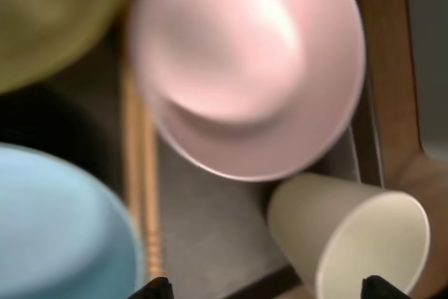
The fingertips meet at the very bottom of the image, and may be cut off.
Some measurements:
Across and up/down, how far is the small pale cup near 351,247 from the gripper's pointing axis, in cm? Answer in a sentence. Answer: Aligning the claw with the small pale cup near 351,247 in the gripper's own frame takes 5.7 cm to the right and 6.0 cm down.
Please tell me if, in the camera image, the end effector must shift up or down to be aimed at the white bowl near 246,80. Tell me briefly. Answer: Direction: up.
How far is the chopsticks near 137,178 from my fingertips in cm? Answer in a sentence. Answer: The fingertips are 12.6 cm from the chopsticks near 137,178.
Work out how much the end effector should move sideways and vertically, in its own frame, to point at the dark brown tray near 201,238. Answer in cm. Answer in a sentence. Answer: The alignment correction needed for the dark brown tray near 201,238 in the end effector's frame is 4.2 cm to the left and 6.0 cm down.
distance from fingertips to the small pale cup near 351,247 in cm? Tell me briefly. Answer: 12.9 cm in a straight line.
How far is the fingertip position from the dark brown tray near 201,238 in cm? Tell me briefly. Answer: approx 13.1 cm
